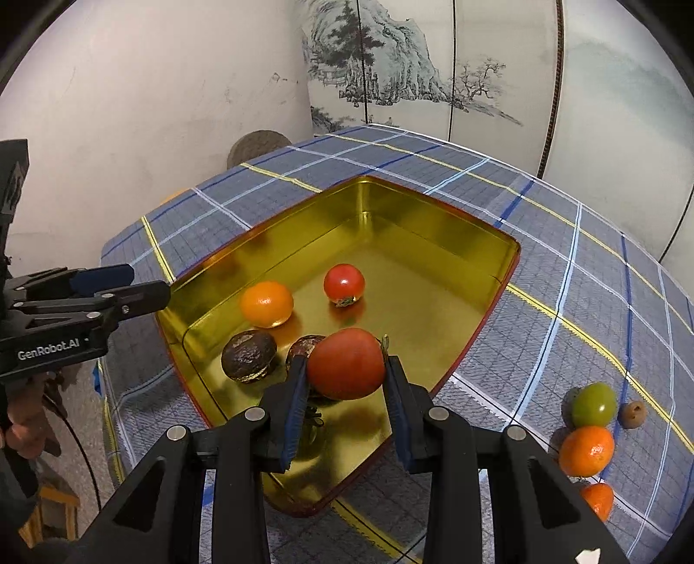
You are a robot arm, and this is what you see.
Prompt: How far does the point at [266, 224] lie from the point of view of this shot (meters)? Round it.
Response: 0.21

Prompt: Compare the depth of the point at [336, 187] and the point at [244, 364]. Which is farther?
Response: point at [336, 187]

Prompt: In this picture, how far from the camera is the point at [444, 304] (meters)? Round it.
Response: 0.20

Prompt: Is the point at [243, 229] or the point at [188, 296] the nearer one?
Response: point at [188, 296]

Prompt: How much distance lies between the point at [244, 364] and the point at [193, 345], point to point (meters)? Round it.
Response: 0.07

Prompt: The point at [193, 345] is how far from the camera (meters)? Round it.
Response: 0.19

Prompt: Between the point at [444, 304] and the point at [188, 296], how far is it (meters)? Round it.
Response: 0.20

